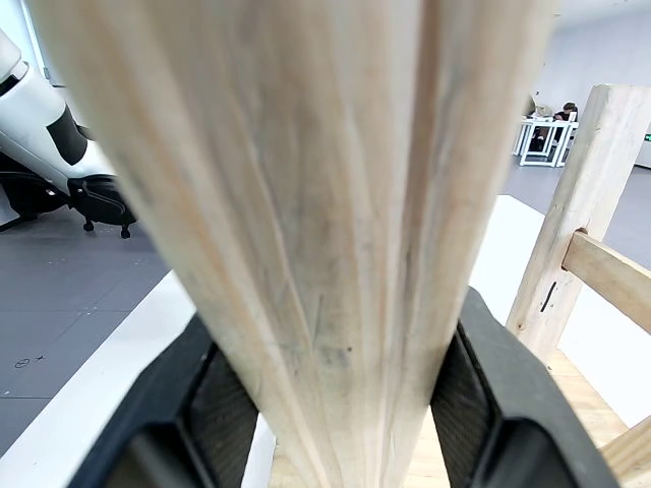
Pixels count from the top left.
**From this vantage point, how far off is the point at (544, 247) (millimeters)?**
194 millimeters.

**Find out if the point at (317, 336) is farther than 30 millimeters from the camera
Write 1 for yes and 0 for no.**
1

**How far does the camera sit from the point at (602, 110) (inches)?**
6 inches.

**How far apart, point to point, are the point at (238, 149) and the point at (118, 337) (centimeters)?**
33 centimeters.

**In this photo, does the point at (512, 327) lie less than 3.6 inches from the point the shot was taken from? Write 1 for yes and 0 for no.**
0

